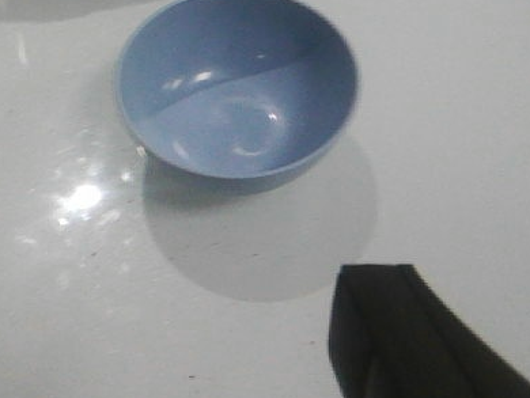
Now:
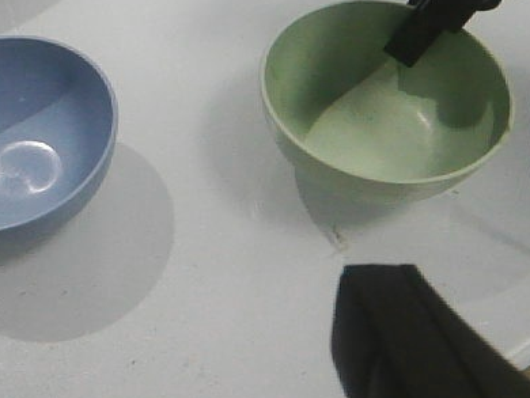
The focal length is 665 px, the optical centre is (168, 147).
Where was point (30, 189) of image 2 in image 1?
[241, 145]
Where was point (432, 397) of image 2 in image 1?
on the gripper
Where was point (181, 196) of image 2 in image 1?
[394, 195]
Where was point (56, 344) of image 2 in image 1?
[240, 302]
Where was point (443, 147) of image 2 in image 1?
out of view
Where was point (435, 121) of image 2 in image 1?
out of view
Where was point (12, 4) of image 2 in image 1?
out of view
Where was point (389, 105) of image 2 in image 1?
out of view
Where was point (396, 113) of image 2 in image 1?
out of view
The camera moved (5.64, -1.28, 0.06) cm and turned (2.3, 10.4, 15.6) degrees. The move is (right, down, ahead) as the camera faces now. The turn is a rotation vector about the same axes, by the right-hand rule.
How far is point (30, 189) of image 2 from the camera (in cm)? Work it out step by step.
Match in image 1: (241, 145)
Lens distortion: small
With the camera's turn undone = (241, 145) rotated by (-2.3, -10.4, -15.6) degrees = (122, 168)
Disparity in x = 122 − 30 = 92 px
Pixels from centre = 122 − 168 = -46 px
Depth = (focal length × move right − pixels from centre × move ahead) ÷ disparity = (665 × 5.64 − (-46) × 0.06) ÷ 92 = (3750.6 − (-2.76)) ÷ 92 = 3753.36 ÷ 92 = 40.8 cm
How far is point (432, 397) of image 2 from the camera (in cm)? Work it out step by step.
Match in image 1: it moves with the camera, so can't triangulate
Estimated depth ≈ 7.8 cm
